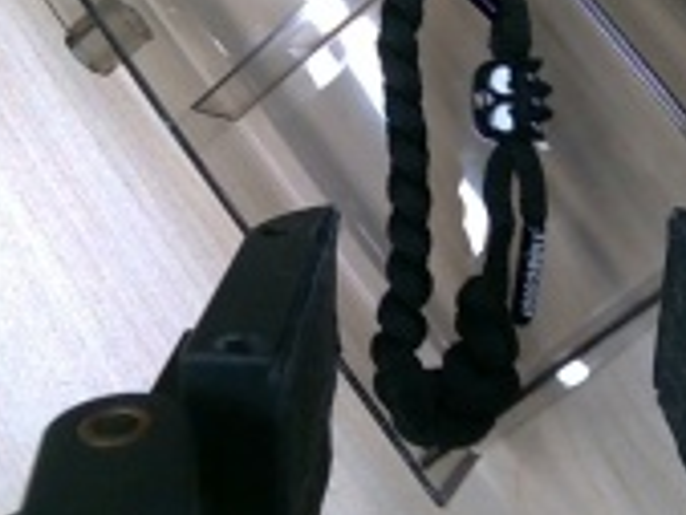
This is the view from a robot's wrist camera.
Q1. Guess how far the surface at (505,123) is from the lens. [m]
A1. 0.136 m

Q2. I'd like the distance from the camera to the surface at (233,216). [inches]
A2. 7.2 in

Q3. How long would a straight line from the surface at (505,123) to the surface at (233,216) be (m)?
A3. 0.068 m

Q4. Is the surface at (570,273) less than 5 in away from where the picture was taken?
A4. no

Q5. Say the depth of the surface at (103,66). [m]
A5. 0.166 m

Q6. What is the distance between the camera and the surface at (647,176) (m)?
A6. 0.176 m

